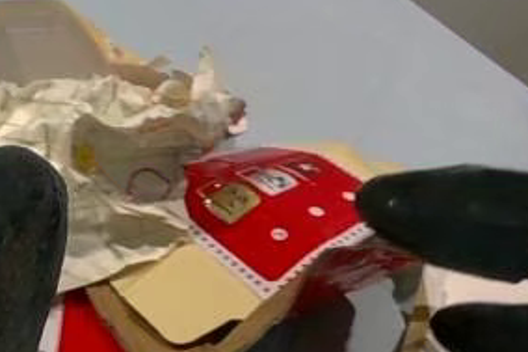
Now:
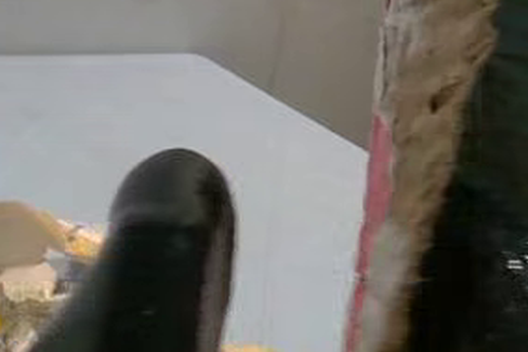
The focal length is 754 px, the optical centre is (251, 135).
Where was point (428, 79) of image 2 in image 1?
moved
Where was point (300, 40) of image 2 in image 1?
out of view
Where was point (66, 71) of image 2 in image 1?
out of view
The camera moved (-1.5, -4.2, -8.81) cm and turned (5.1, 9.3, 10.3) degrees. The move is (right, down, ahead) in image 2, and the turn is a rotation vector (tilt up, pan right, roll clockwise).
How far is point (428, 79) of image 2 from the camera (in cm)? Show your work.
Match in image 1: it moved, so can't triangulate
Estimated depth: about 6.8 cm
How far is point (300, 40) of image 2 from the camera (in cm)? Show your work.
Match in image 1: out of view, so can't triangulate
Estimated depth: about 110.5 cm
